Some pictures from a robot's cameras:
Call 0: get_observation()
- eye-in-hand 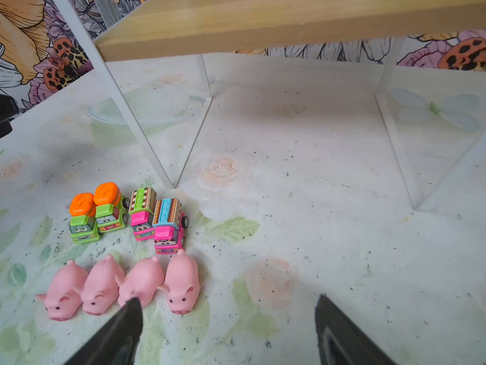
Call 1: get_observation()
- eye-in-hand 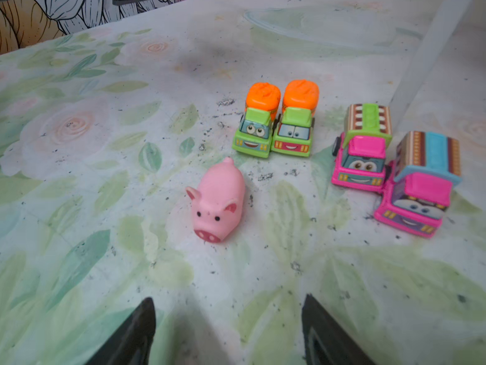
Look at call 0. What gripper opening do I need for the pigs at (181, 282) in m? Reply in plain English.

Approximately 0.035 meters.

